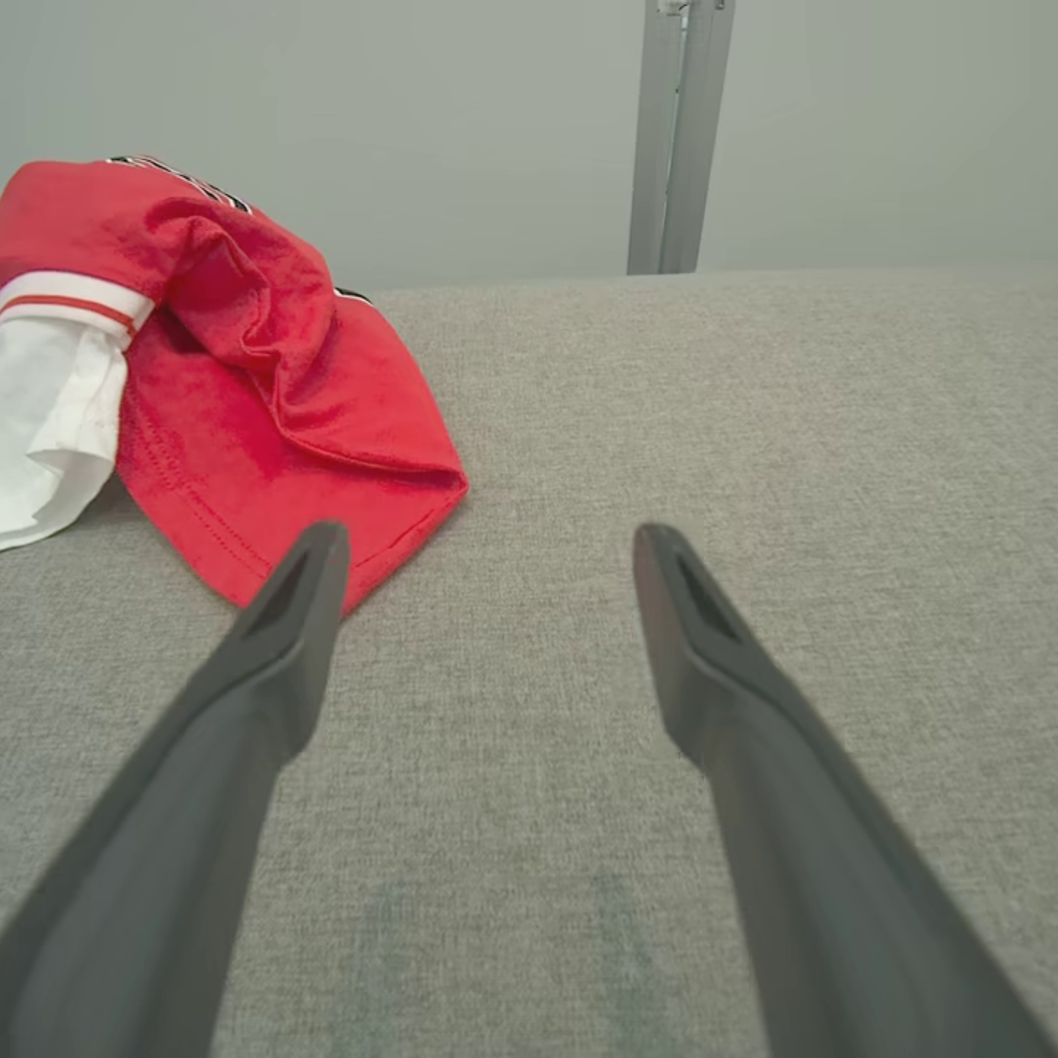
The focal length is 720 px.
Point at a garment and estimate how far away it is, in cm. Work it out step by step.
Position in the image: (282, 435)
Edge pixels: (155, 524), (204, 183)
Size in the image = √((204 - 155)² + (524 - 183)²) = 345 px
Actual size ≈ 12.4 cm
Depth = focal length · actual size / size in the image = 720 · 12.4 / 345 = 25.9 cm
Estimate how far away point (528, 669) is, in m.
0.193
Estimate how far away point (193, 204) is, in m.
0.253
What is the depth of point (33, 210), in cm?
27.0
